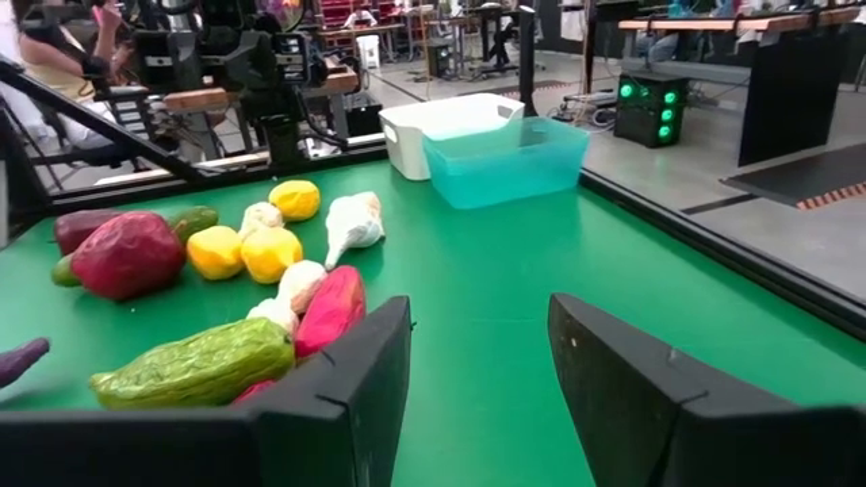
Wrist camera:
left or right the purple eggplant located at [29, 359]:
Left.
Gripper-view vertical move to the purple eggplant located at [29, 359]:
Down.
